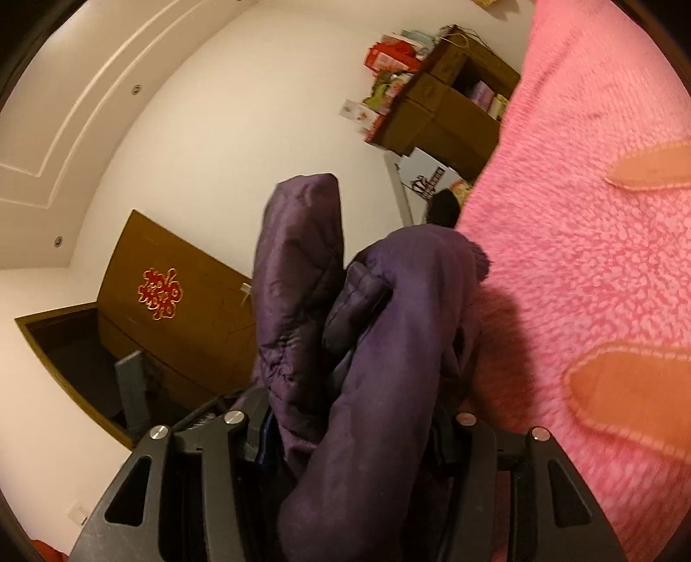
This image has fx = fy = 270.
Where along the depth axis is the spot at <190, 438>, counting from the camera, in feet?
0.2ft.
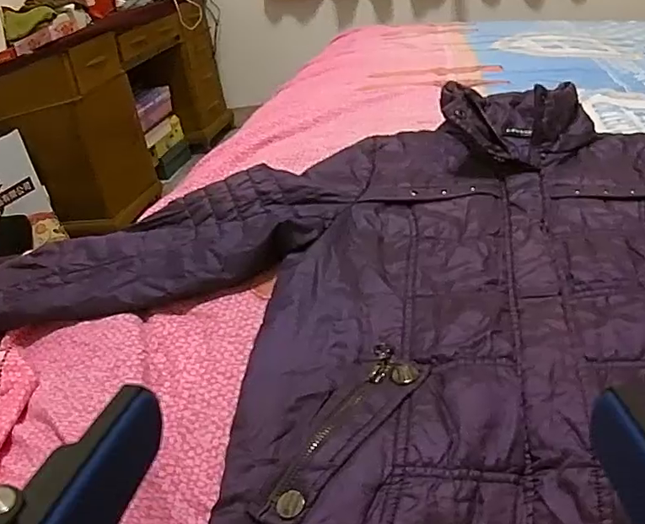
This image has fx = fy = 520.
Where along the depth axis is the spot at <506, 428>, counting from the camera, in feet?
0.9ft.
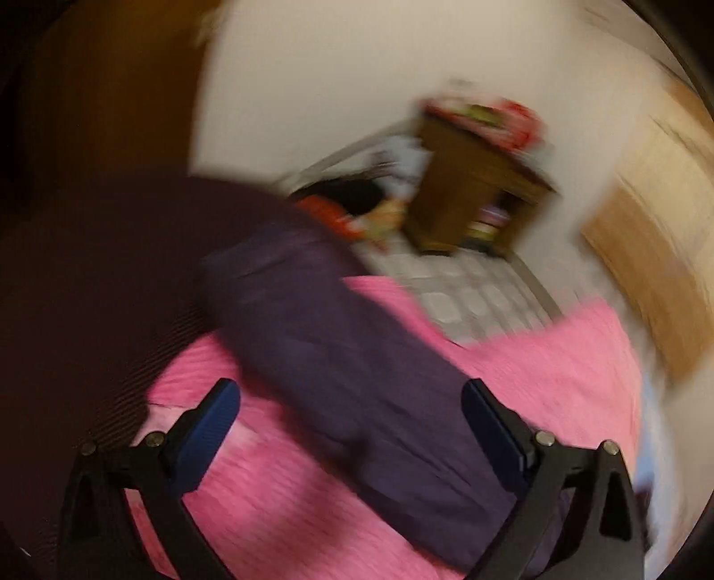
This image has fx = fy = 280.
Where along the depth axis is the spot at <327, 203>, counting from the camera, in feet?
4.2ft.
